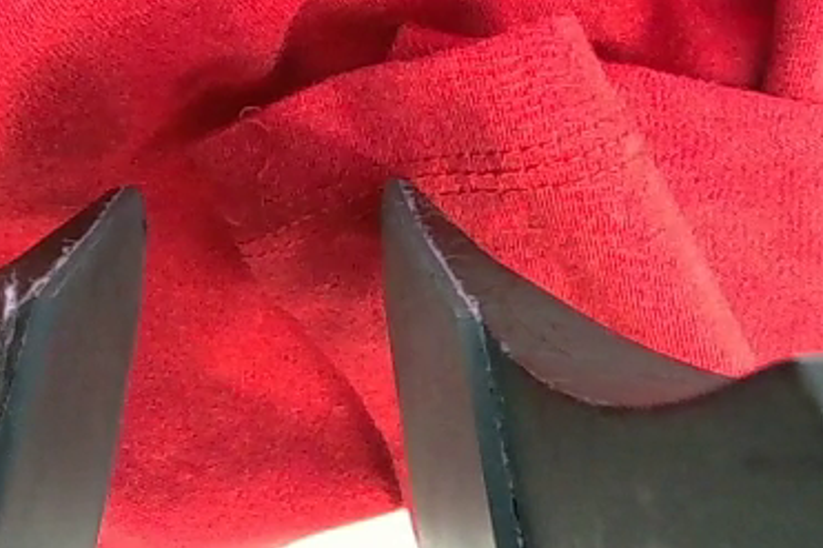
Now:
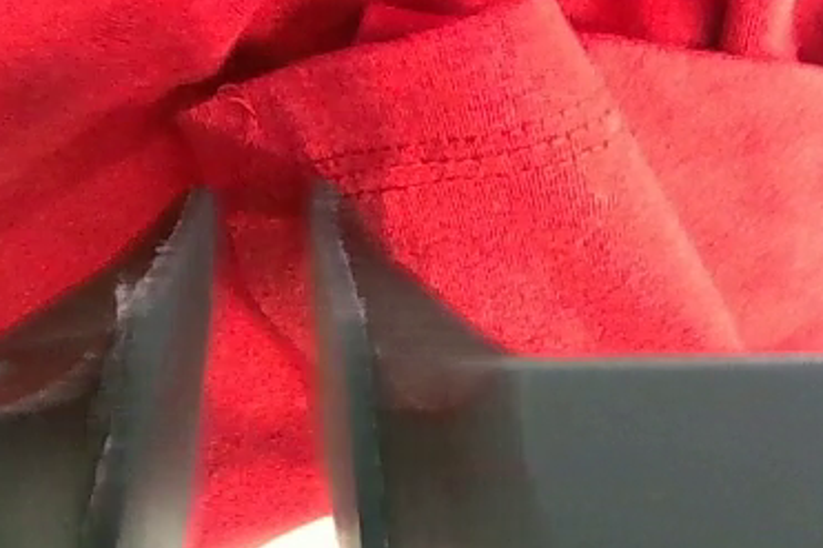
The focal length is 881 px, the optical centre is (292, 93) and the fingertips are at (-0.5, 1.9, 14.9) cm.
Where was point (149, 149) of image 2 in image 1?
[198, 149]
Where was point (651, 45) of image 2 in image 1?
[680, 78]
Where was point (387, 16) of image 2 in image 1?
[417, 36]
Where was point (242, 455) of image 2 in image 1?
[278, 456]
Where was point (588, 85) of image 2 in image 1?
[607, 107]
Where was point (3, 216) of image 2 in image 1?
[60, 201]
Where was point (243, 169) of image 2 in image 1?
[262, 174]
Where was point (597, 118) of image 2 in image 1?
[615, 139]
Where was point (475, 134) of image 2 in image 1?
[496, 149]
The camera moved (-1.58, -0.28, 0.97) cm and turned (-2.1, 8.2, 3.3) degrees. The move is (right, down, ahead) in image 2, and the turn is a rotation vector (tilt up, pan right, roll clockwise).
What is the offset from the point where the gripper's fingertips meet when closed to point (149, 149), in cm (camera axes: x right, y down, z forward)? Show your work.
In image 1: (198, 149)
Lens distortion: small
With the camera's turn undone = (198, 149) rotated by (2.1, -8.2, -3.3) degrees = (71, 127)
Shift in x = 71 − 149 = -78 px
Pixels from centre = 71 − 292 = -221 px
Depth = (focal length × move right − pixels from centre × move ahead) ÷ shift = (881 × (-1.58) − (-221) × 0.97) ÷ (-78) = (-1391.98 − (-214.37)) ÷ (-78) = -1177.61 ÷ (-78) = 15.1 cm
Right of the camera = (x − centre x) × depth ÷ focal length = (149 − 292) × 15.1 ÷ 881 = -2.5 cm
Down from the camera = (y − centre y) × depth ÷ focal length = (149 − 93) × 15.1 ÷ 881 = 1.0 cm
Offset = (right, down, depth) − fingertips = (-2.5, 1.0, 15.1) − (-0.5, 1.9, 14.9) = (-2.0, -0.9, 0.2) cm
Would closing now pinch that exact spot? maybe
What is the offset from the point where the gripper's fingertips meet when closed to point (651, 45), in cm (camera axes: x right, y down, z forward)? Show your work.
In image 1: (680, 78)
Lens distortion: small
With the camera's turn undone = (680, 78) rotated by (2.1, -8.2, -3.3) degrees = (536, 29)
Shift in x = 536 − 651 = -115 px
Pixels from centre = 536 − 292 = 244 px
Depth = (focal length × move right − pixels from centre × move ahead) ÷ shift = (881 × (-1.58) − 244 × 0.97) ÷ (-115) = (-1391.98 − 236.68) ÷ (-115) = -1628.66 ÷ (-115) = 14.2 cm
Right of the camera = (x − centre x) × depth ÷ focal length = (651 − 292) × 14.2 ÷ 881 = 5.8 cm
Down from the camera = (y − centre y) × depth ÷ focal length = (45 − 93) × 14.2 ÷ 881 = -0.8 cm
Offset = (right, down, depth) − fingertips = (5.8, -0.8, 14.2) − (-0.5, 1.9, 14.9) = (6.3, -2.7, -0.7) cm
Would closing now pinch that exact spot? no
